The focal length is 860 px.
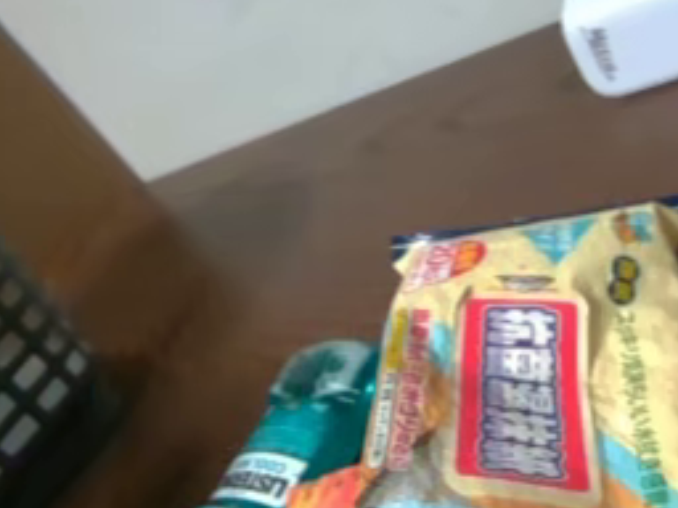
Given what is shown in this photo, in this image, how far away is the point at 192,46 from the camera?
3.020 ft

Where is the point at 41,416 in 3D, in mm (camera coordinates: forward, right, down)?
(578, -196, 108)

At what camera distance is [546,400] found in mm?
297

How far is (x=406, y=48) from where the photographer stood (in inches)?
30.21

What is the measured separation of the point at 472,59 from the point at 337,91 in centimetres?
16.9

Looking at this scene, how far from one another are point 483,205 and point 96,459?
0.315 meters

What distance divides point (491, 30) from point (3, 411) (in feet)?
1.538

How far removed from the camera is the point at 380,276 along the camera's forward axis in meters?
0.534

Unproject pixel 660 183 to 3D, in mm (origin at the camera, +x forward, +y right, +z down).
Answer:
(423, 162, -35)

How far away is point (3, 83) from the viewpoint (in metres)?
1.085

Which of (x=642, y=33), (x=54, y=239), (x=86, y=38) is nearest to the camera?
(x=642, y=33)

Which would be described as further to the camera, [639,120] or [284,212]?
[284,212]

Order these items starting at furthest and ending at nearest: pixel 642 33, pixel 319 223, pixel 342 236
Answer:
pixel 319 223 > pixel 342 236 > pixel 642 33

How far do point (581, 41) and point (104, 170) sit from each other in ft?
2.634

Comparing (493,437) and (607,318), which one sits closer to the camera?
(493,437)

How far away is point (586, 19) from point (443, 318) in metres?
0.248

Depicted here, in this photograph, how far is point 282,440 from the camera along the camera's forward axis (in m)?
0.395

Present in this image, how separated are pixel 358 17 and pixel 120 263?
366 millimetres

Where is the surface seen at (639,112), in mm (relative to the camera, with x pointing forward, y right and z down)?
(488, 175, -82)

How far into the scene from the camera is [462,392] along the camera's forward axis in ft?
0.974

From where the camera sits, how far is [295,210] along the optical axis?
0.716 meters

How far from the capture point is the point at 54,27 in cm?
103.4

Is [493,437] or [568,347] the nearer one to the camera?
[493,437]
